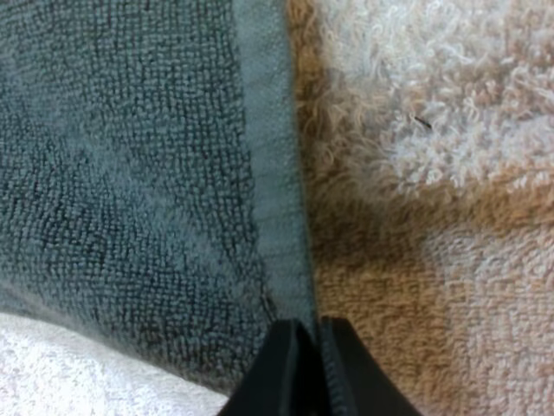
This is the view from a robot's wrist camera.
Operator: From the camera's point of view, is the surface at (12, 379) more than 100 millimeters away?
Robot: yep
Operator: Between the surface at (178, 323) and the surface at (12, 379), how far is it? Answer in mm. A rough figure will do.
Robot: around 90 millimeters
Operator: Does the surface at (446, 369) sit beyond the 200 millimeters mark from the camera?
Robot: nope
